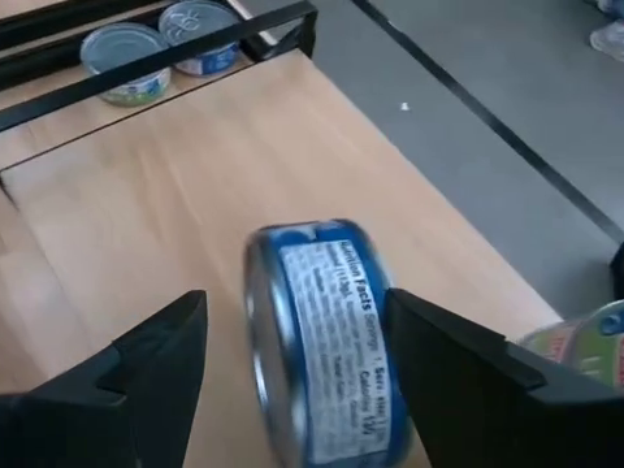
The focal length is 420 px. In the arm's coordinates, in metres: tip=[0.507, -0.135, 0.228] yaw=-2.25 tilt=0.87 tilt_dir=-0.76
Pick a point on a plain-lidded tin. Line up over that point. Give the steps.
Plain-lidded tin: pixel (315, 277)
Spot straight below the gripper: (299, 312)
Offset right in the image ≈ 0.005 m
Offset up in the image ≈ 0.010 m
Image right, in the arm's axes = (cos(yaw), sin(yaw)) = (cos(-2.25), sin(-2.25)) = (-0.628, -0.778)
Image up, in the arm's axes = (-sin(yaw), cos(yaw)) = (0.778, -0.628)
Move = offset right × image right + offset up × image up = 0.005 × (-0.628, -0.778) + 0.010 × (0.778, -0.628) = (0.005, -0.010) m
Goal = tip + move = (0.507, -0.135) + (0.005, -0.010) = (0.512, -0.145) m
Length of the move = √(0.005² + (-0.010)²) = 0.011 m
Lined up before the move (within 0.02 m)? 0.011 < 0.02, so yes
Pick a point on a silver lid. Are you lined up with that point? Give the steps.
Silver lid: pixel (121, 43)
Spot straight below the gripper: (299, 312)
Offset right in the image ≈ -0.137 m
Offset up in the image ≈ 0.338 m
Image right, in the arm's axes = (cos(yaw), sin(yaw)) = (cos(-2.25), sin(-2.25)) = (-0.628, -0.778)
Image up, in the arm's axes = (-sin(yaw), cos(yaw)) = (0.778, -0.628)
Move = offset right × image right + offset up × image up = -0.137 × (-0.628, -0.778) + 0.338 × (0.778, -0.628) = (0.349, -0.106) m
Goal = tip + move = (0.507, -0.135) + (0.349, -0.106) = (0.856, -0.241) m
Length of the move = √(0.349² + (-0.106)²) = 0.365 m
Lined up (within 0.02 m)? 0.365 ≥ 0.02, so no
